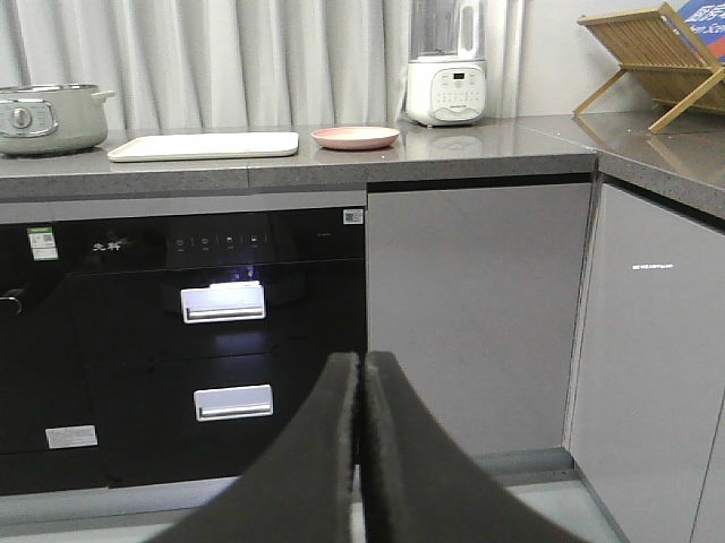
**Question:** Can you see the drawers? True or false?
**Answer:** true

**Question:** Which of the two, the white blender or the point at 35,130, is further from the camera?
**Answer:** the white blender

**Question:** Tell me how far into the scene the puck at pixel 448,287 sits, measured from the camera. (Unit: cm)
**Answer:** I'd need a view that shows the puck, and this one doesn't.

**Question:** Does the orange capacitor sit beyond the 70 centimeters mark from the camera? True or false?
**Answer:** I don't see an orange capacitor.

